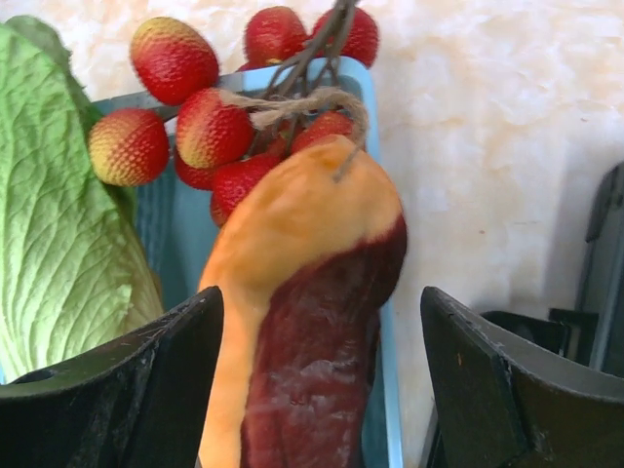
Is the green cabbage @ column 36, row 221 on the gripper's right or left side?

left

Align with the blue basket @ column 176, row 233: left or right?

left

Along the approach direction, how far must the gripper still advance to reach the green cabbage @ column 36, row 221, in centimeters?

4.1 cm

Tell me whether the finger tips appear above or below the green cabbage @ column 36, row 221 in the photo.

below

